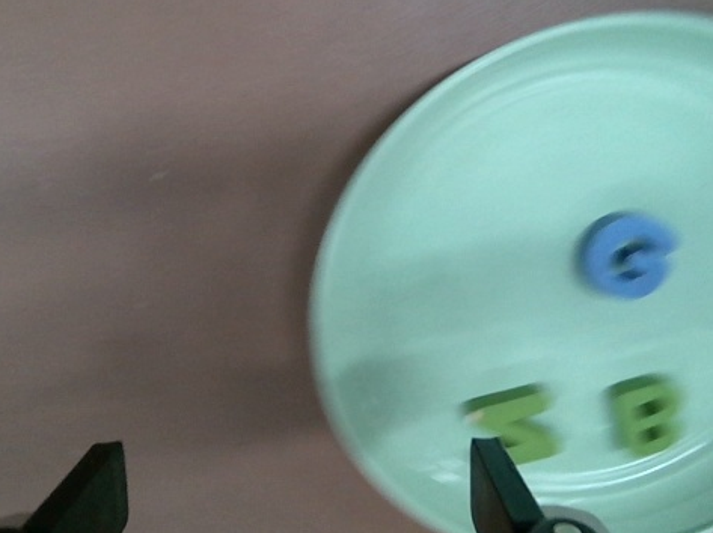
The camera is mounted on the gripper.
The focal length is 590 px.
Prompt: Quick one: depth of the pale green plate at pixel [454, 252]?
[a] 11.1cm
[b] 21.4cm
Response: b

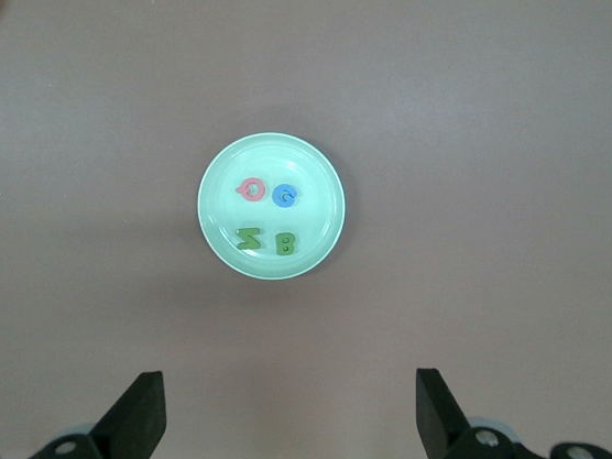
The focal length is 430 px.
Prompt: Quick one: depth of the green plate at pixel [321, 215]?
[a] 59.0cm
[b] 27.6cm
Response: a

